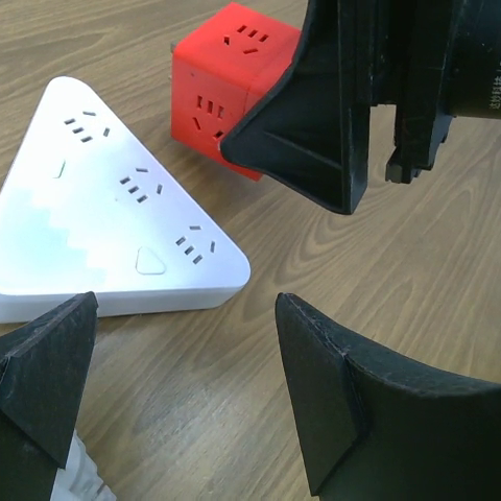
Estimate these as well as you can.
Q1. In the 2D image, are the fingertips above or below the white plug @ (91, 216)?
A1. below

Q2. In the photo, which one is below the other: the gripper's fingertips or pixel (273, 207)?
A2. the gripper's fingertips

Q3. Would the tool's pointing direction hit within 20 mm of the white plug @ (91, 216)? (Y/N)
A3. N

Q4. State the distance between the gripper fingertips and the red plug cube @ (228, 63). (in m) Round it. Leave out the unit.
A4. 0.11

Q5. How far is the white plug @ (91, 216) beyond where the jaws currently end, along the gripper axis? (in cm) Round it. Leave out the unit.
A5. 5

